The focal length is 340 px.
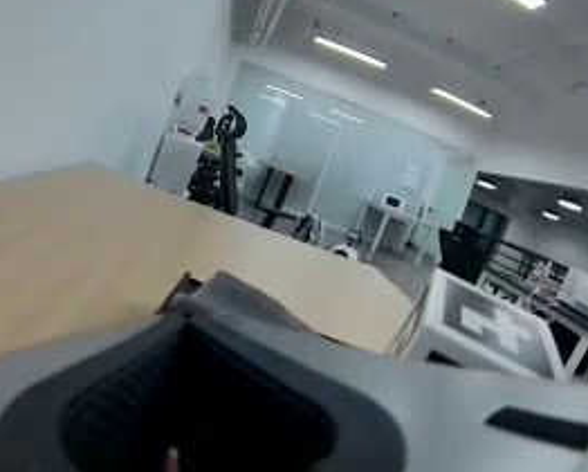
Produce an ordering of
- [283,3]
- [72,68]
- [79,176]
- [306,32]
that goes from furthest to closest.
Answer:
1. [306,32]
2. [283,3]
3. [79,176]
4. [72,68]

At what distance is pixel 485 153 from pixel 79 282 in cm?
581.6

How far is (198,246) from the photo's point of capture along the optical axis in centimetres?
63.8

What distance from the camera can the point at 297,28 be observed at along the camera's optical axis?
3.815m

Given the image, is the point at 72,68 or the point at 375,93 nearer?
the point at 72,68

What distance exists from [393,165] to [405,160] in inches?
7.25

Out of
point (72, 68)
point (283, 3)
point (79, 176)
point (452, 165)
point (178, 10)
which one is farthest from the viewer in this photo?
point (452, 165)

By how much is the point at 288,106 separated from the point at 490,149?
127.33 inches

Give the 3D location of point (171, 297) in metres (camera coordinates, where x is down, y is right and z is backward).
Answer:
(0.056, -0.101, -0.281)

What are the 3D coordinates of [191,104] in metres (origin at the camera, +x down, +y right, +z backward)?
(-0.803, -0.602, -1.906)

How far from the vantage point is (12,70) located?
0.371m

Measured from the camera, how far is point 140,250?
506 mm

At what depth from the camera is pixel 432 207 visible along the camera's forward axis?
505.9 centimetres

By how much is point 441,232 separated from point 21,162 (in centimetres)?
291.0

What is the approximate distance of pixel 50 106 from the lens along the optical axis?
537mm

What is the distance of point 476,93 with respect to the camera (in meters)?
4.754

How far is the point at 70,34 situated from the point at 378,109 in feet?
14.464

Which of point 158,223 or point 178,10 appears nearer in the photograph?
point 158,223

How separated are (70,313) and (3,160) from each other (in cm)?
39.0

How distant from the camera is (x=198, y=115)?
1.934 meters

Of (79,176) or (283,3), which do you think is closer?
(79,176)

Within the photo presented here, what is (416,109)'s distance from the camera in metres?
4.572

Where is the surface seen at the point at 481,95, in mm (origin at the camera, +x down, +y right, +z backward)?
(-1891, 2883, -4781)
